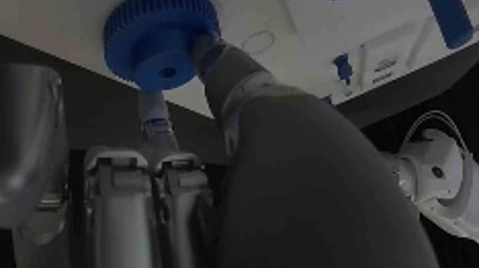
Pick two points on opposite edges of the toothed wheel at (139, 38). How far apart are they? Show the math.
Real size ≈ 4.3 cm
Endpoints: (103, 38), (195, 38)
Size in the image = 195 - 103 = 92 px
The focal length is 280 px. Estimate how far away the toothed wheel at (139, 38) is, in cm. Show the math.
Distance = focal length · real size / size in the image = 280 · 4.3 / 92 = 13.1 cm
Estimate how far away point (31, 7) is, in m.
0.097
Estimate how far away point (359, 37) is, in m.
0.205
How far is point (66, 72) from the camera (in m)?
0.156
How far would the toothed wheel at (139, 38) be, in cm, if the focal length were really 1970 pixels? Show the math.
Distance = focal length · real size / size in the image = 1970 · 4.3 / 92 = 92.1 cm
